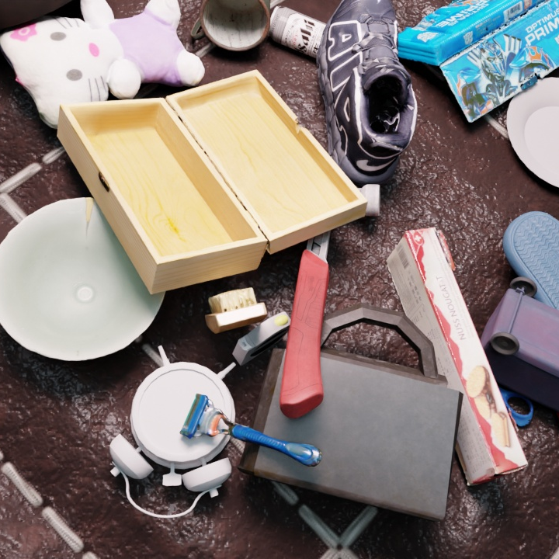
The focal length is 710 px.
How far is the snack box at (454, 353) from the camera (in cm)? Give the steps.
Endpoints: (407, 231), (498, 476)
Real size ≈ 28.3 cm
Size in the image = √((498 - 407)² + (476 - 231)²) = 261 px
Depth = focal length × real size / size in the image = 710 × 28.3 / 261 = 77.0 cm
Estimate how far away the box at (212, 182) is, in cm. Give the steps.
Endpoints: (110, 227), (308, 129)
Real size ≈ 23.9 cm
Size in the image = √((308 - 110)² + (227 - 129)²) = 221 px
Depth = focal length × real size / size in the image = 710 × 23.9 / 221 = 76.8 cm
